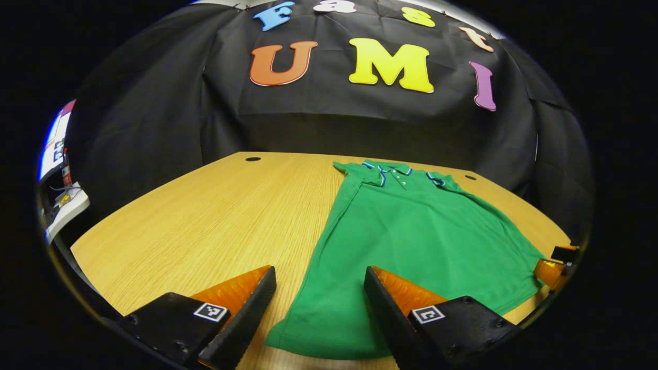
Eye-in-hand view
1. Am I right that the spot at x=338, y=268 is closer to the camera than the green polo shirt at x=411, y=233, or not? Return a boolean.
True
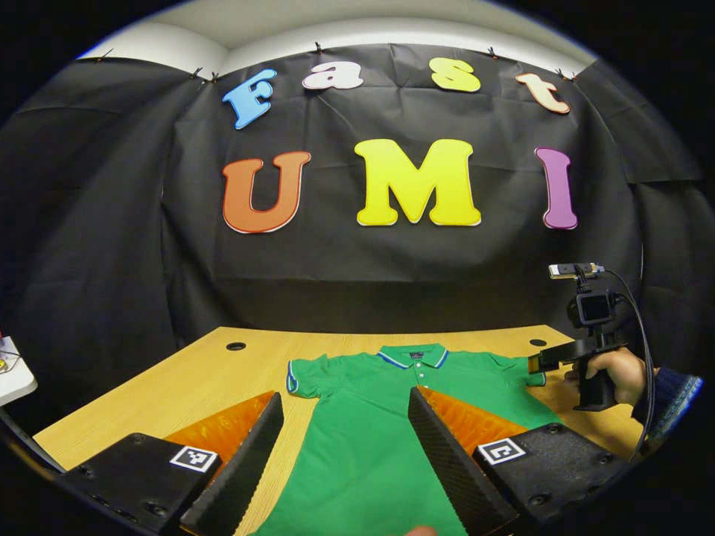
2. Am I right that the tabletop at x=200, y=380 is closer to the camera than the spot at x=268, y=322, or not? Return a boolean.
True
